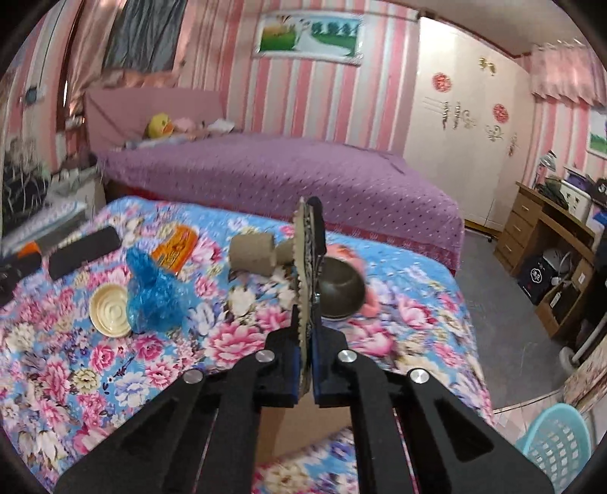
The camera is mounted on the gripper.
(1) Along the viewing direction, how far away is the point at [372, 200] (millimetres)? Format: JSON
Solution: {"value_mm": 873}
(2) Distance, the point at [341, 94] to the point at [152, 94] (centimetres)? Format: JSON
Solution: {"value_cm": 202.3}
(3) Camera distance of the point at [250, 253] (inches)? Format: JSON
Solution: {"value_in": 11.1}
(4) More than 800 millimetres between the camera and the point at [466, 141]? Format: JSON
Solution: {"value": true}
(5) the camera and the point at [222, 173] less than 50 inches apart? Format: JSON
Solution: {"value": true}
